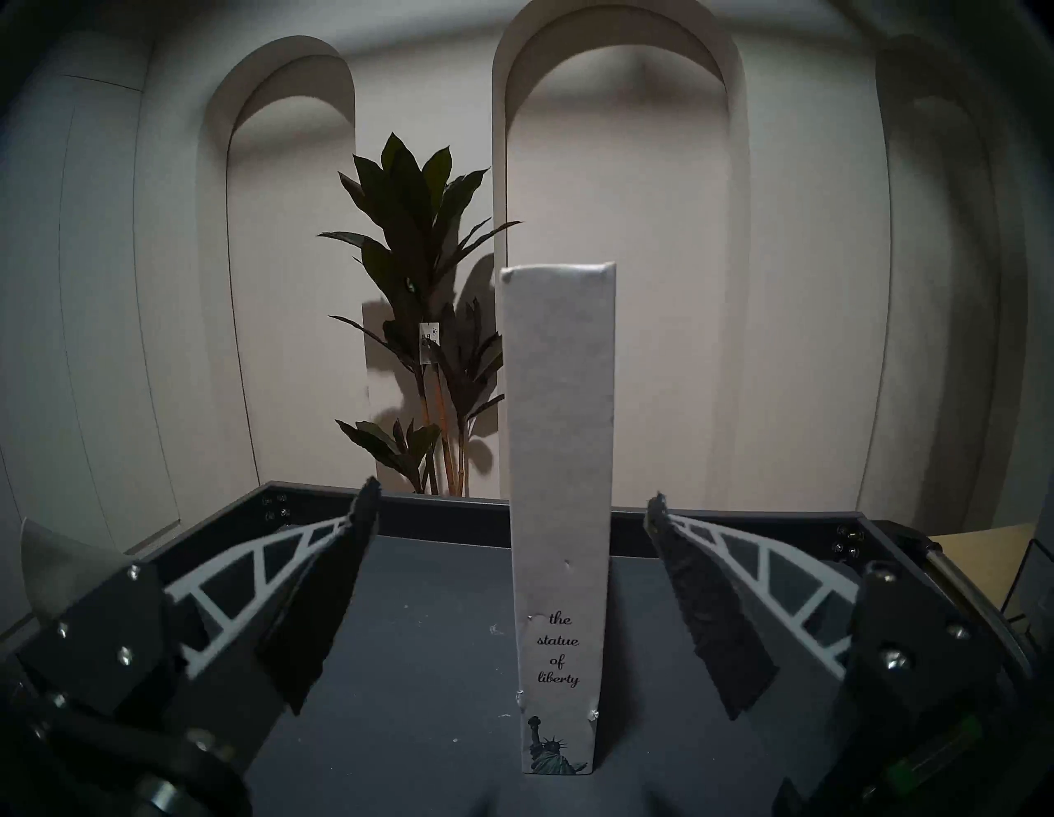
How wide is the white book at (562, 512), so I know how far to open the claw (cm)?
3.9 centimetres
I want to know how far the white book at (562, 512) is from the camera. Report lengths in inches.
6.1 inches
